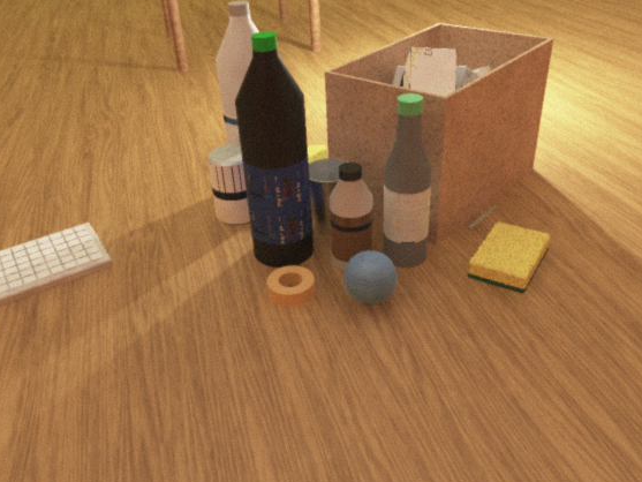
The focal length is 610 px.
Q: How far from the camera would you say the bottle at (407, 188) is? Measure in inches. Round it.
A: 31 inches.
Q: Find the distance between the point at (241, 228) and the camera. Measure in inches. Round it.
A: 37 inches.
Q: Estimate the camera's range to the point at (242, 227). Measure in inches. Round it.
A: 37 inches.
